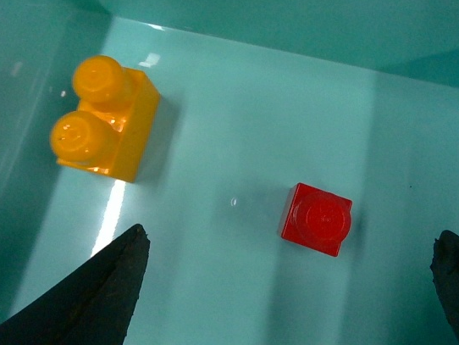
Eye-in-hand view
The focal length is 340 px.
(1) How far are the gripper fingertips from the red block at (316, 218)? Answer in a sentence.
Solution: The red block at (316, 218) lies roughly 2.6 inches from the fingertips.
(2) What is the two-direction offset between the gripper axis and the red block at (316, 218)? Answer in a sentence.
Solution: To center the red block at (316, 218) on the tool axis, the gripper moves 0.7 inches right and 1.6 inches down.
